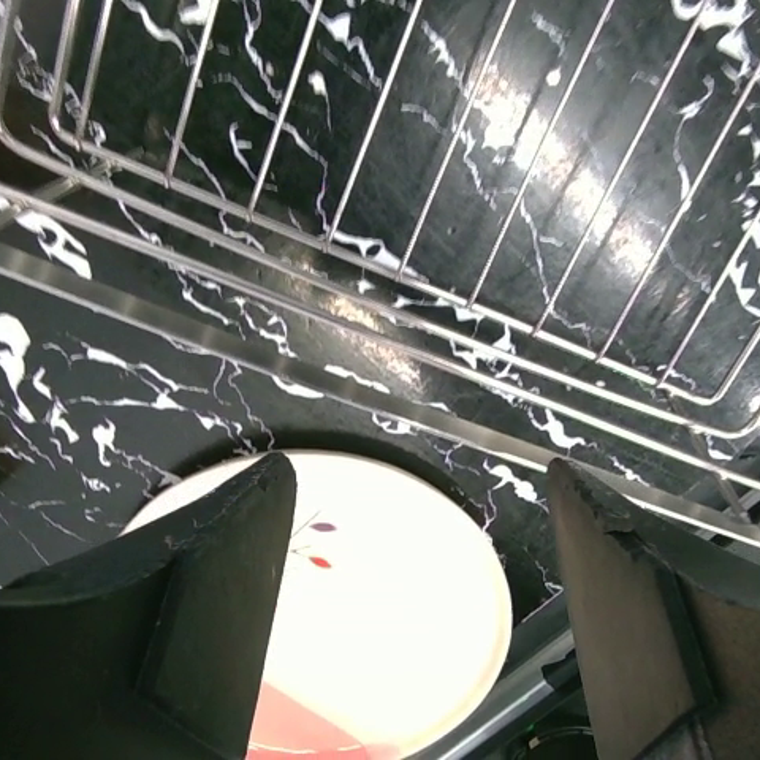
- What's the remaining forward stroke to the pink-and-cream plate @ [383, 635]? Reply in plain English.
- Along the gripper's pointing direction, the pink-and-cream plate @ [383, 635] lies ahead of the fingertips by 2.9 centimetres.
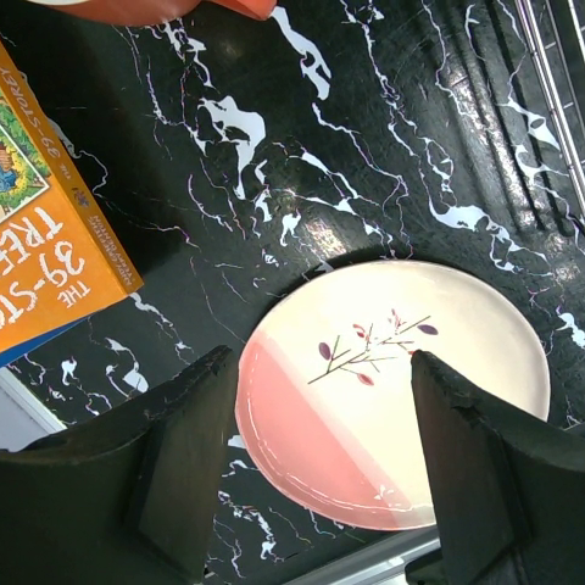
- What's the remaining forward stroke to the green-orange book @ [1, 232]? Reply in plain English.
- Along the gripper's pointing direction, the green-orange book @ [1, 232] lies ahead of the fingertips by 9.5 centimetres.
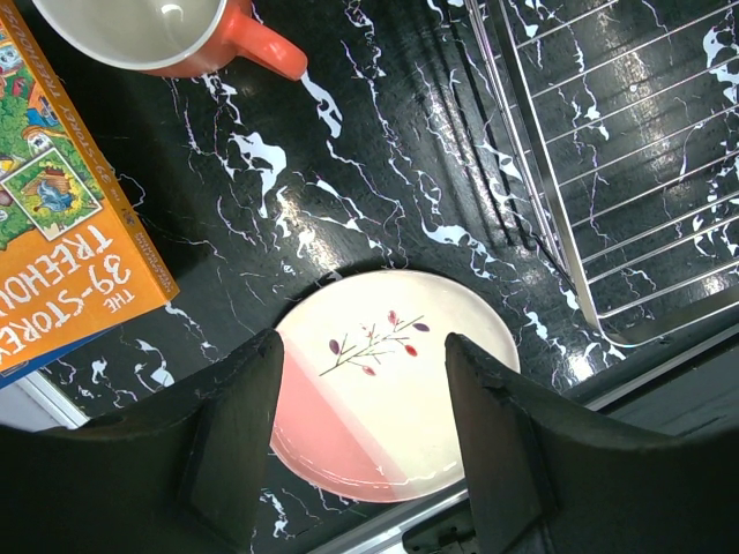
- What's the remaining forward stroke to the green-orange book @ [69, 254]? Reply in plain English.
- Along the gripper's pointing direction, the green-orange book @ [69, 254] lies ahead of the fingertips by 9.4 centimetres.
